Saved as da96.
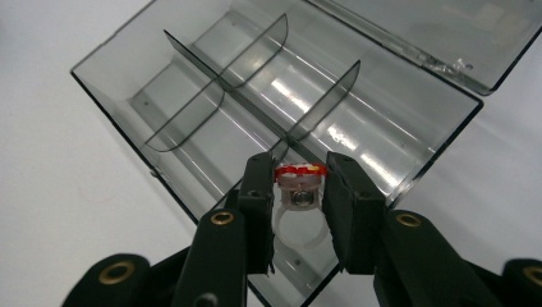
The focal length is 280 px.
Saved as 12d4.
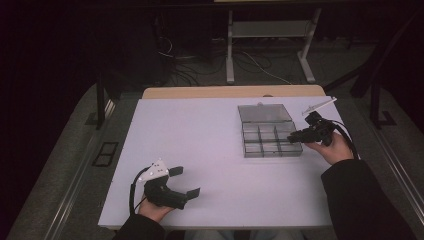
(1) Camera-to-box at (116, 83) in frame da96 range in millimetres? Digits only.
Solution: 191
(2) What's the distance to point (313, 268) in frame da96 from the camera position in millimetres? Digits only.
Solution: 146
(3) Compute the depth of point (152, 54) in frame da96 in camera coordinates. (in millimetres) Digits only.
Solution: 195
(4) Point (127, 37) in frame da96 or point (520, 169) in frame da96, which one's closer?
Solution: point (520, 169) in frame da96
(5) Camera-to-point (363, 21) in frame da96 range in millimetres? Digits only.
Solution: 188
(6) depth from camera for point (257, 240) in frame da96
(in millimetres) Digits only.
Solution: 73
